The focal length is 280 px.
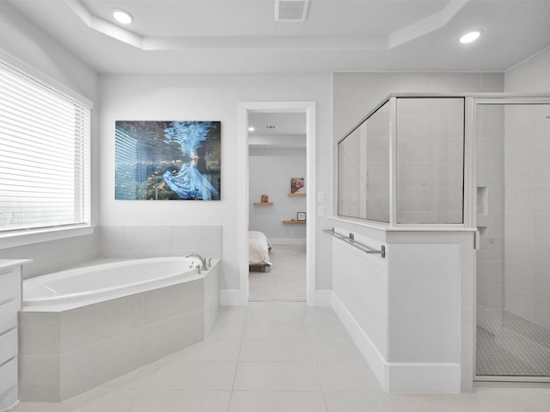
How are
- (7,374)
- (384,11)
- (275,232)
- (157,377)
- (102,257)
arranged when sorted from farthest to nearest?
(275,232), (102,257), (384,11), (157,377), (7,374)

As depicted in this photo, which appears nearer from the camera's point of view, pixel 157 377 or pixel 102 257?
pixel 157 377

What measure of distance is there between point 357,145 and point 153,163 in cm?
207

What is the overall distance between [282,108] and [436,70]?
1.60 metres

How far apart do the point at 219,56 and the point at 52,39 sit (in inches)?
54.9

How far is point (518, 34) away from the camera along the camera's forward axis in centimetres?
233

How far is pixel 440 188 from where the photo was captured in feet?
5.76

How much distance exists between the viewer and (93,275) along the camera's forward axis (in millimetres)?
2436

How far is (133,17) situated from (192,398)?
9.05 ft

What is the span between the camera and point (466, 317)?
5.53 feet

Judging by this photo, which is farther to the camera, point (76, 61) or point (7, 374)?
point (76, 61)

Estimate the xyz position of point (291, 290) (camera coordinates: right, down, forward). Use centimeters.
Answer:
(20, 107, 355)

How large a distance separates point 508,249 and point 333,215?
148 centimetres

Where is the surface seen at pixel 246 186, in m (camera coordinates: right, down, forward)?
(-0.31, -0.21, 3.04)

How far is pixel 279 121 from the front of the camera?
528 centimetres

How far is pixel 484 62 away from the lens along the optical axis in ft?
9.07

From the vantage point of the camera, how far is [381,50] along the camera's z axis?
257 cm

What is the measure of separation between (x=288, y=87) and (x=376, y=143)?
1.38 m

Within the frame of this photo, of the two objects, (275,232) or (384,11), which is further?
(275,232)

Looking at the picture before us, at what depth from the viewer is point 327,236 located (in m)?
3.04

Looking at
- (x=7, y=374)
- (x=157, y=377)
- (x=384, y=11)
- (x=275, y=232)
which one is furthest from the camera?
(x=275, y=232)

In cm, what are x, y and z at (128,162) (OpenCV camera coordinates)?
(-158, -47, 295)

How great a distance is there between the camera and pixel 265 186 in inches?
276
